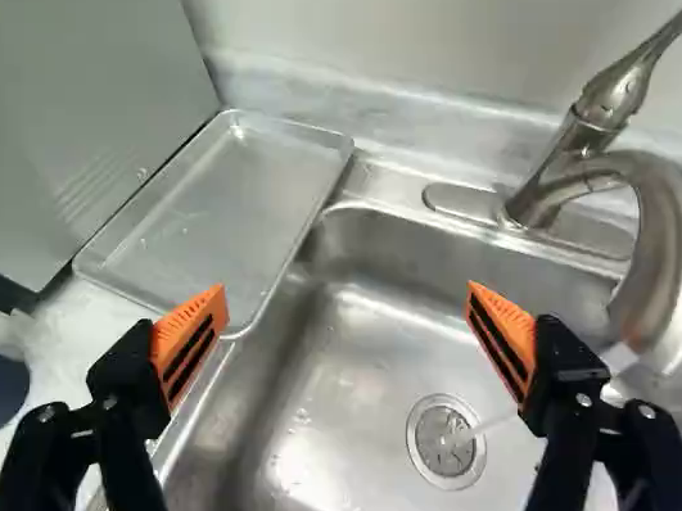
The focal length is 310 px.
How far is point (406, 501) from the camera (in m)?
0.401
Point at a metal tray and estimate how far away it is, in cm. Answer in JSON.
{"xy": [227, 211], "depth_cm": 41.5}
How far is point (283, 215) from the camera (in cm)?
40.8
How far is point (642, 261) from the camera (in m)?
0.156
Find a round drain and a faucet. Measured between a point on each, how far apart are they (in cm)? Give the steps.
Round drain: at (448, 452), depth ≈ 43.2 cm
Faucet: at (671, 307), depth ≈ 14.4 cm
Gap across the image ≈ 28.8 cm
Depth gap = 43.2 − 14.4 = 28.8 cm
Total distance = √(gap across the image² + depth gap²) = √(28.8² + 28.8²) = 40.7 cm
